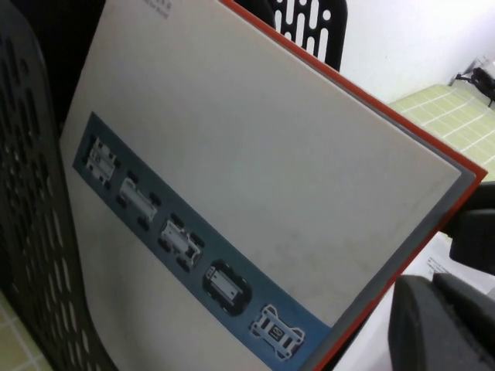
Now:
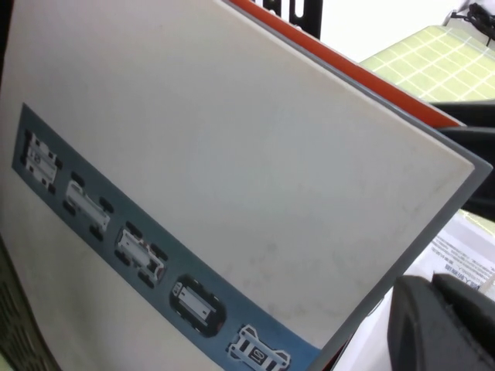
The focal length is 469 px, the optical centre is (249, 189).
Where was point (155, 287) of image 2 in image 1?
[191, 270]
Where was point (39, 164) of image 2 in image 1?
[99, 163]
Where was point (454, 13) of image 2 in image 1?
[459, 75]
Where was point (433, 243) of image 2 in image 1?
[430, 265]
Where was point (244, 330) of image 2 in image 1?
[266, 309]
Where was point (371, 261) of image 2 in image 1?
[377, 248]
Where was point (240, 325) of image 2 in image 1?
[262, 305]
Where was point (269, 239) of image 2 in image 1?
[294, 229]
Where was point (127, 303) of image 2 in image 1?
[163, 286]
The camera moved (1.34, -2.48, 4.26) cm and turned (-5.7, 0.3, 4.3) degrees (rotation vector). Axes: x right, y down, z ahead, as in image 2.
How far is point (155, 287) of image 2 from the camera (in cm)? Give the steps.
Same point in image 1: (191, 270)
Lens distortion: small
With the camera's turn undone = (191, 270) rotated by (5.7, -0.3, -4.3) degrees = (194, 227)
Shift in y = 227 - 287 = -60 px
Pixels from centre = 227 - 189 = 38 px
Depth = (focal length * move down - pixels from centre * move ahead) / shift = (469 * (-2.48) - 38 * 4.26) / (-60) = (-1163.12 - 161.88) / (-60) = -1325 / (-60) = 22.1 cm
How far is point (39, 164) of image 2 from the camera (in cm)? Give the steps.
Same point in image 1: (99, 163)
Lens distortion: small
With the camera's turn undone = (99, 163) rotated by (5.7, -0.3, -4.3) degrees = (92, 127)
Shift in x = 92 - 39 = 53 px
Pixels from centre = 92 - 249 = -157 px
Depth = (focal length * move right - pixels from centre * move ahead) / shift = (469 * 1.34 - (-157) * 4.26) / 53 = (628.46 - (-668.82)) / 53 = 1297.28 / 53 = 24.5 cm
